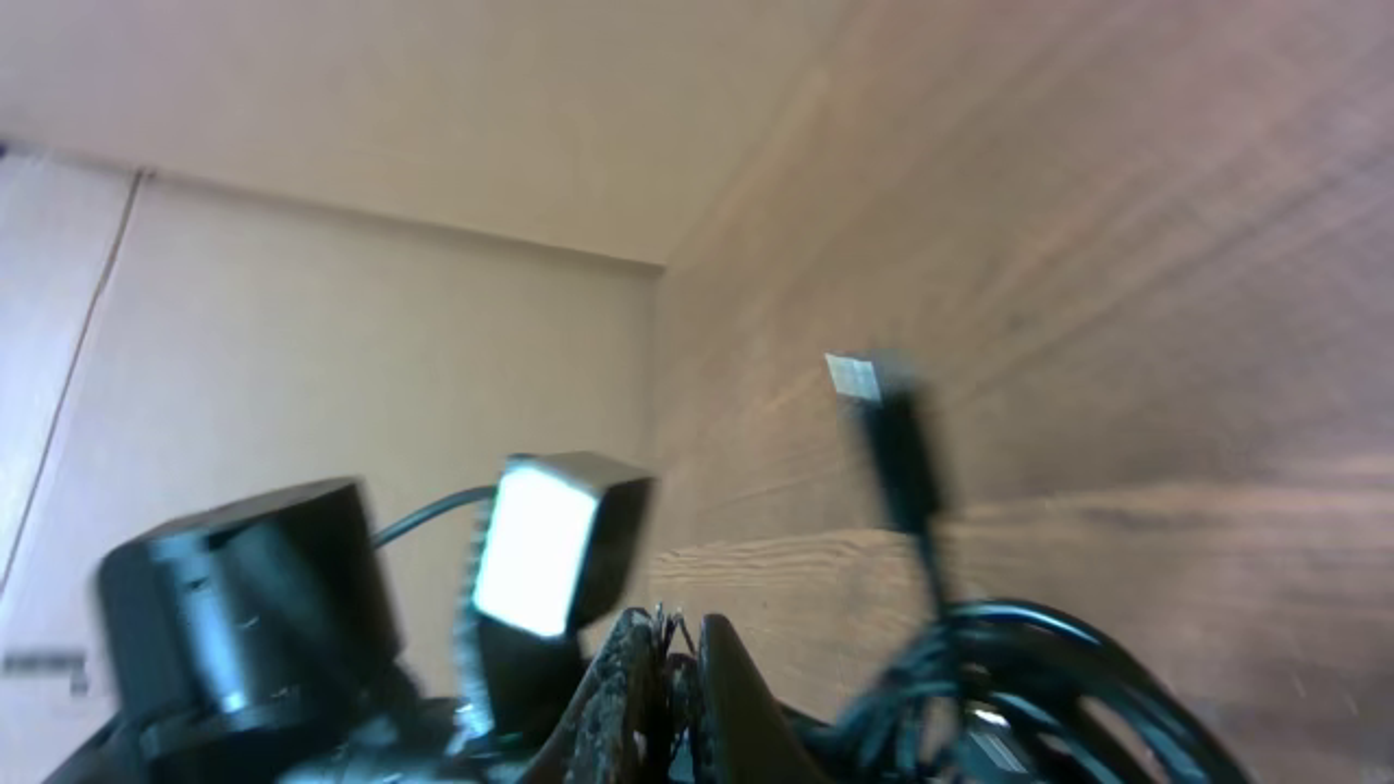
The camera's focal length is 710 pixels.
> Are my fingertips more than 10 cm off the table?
yes
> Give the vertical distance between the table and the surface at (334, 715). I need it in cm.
about 27.3 cm
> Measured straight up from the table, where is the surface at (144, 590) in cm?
about 32.4 cm
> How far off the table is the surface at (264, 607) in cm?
about 29.3 cm
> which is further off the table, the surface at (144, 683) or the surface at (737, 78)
the surface at (144, 683)
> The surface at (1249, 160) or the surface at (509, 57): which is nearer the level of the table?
the surface at (1249, 160)
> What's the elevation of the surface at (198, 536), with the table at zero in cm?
about 31.1 cm
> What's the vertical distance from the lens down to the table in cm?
about 24.7 cm
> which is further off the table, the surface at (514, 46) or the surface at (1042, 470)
the surface at (514, 46)
